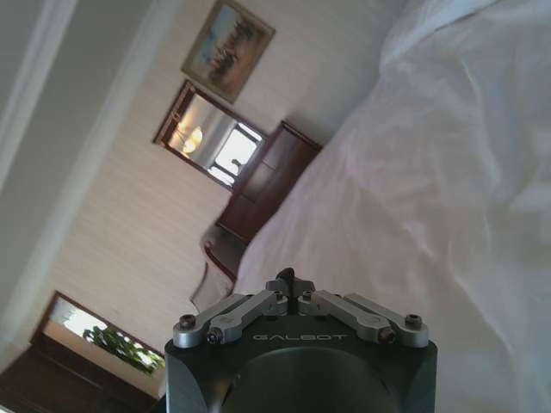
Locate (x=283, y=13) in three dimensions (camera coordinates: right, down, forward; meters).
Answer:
(0.110, -1.818, 3.098)

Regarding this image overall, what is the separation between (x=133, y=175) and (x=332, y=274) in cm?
356.4

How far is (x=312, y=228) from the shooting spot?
766 mm

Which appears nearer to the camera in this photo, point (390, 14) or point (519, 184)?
point (519, 184)

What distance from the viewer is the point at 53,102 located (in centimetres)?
267.0

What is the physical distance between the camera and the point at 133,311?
13.568 ft

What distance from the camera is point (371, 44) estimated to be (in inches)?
122.07

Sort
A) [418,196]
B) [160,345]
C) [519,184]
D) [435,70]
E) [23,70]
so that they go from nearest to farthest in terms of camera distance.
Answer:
1. [519,184]
2. [418,196]
3. [435,70]
4. [23,70]
5. [160,345]

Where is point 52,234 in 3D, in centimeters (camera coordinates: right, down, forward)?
(-251.1, 28.6, 384.0)

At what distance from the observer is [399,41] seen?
42.45 inches

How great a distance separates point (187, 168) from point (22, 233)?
1.775 meters

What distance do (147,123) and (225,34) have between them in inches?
46.57

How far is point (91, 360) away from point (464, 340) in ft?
17.697

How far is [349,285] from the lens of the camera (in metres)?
0.443

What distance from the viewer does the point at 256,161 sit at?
302.4 centimetres

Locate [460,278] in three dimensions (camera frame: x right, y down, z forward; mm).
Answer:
(157, 57, 279)

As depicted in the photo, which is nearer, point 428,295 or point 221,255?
point 428,295

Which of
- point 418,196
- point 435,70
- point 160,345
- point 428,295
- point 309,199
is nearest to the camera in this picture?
point 428,295

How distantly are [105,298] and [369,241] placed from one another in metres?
4.379

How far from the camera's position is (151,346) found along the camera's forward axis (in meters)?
4.225

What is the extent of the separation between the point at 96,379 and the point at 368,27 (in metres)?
5.175

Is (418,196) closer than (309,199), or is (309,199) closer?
(418,196)

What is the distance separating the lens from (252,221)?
3183mm
